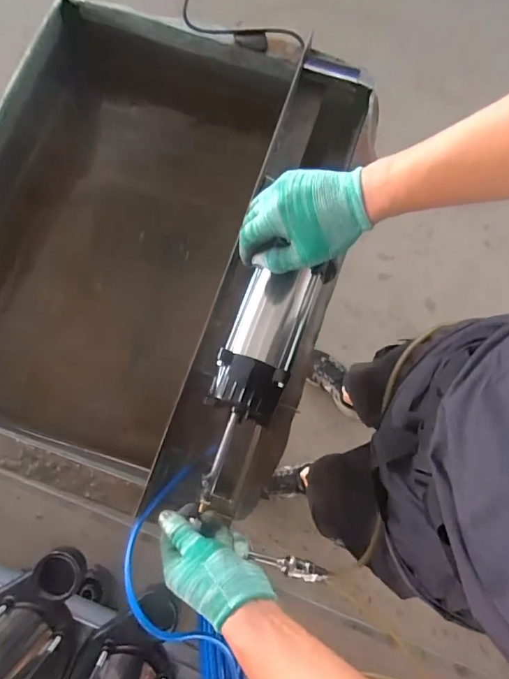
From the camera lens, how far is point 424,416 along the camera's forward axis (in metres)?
0.402

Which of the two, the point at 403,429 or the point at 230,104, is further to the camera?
the point at 230,104

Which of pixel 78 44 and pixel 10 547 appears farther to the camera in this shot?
pixel 10 547

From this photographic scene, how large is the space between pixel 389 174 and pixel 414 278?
1216mm

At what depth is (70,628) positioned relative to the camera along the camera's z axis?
1.468 ft

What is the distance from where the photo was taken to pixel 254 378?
18.82 inches

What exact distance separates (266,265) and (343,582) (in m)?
1.140

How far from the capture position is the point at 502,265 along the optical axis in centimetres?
152.8

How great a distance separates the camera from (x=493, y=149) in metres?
0.366

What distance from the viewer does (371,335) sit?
4.789 ft

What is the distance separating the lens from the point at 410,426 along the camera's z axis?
40.5cm

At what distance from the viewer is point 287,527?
125.7 cm

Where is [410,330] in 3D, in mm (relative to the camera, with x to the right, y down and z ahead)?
(527, -27, 1452)

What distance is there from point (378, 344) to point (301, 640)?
1.205m

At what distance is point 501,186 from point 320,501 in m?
0.561

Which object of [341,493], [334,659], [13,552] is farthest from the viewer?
[13,552]

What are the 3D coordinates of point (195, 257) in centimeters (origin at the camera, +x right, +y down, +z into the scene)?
(-11.6, -15.5, 78.4)

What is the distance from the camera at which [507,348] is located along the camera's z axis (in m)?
0.335

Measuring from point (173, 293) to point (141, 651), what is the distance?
1.878 feet

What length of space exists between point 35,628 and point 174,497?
0.203 metres

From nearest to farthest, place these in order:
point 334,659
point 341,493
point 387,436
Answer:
1. point 334,659
2. point 387,436
3. point 341,493

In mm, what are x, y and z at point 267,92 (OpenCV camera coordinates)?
(20, -429, 744)

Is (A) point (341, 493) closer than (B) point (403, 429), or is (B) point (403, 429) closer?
(B) point (403, 429)
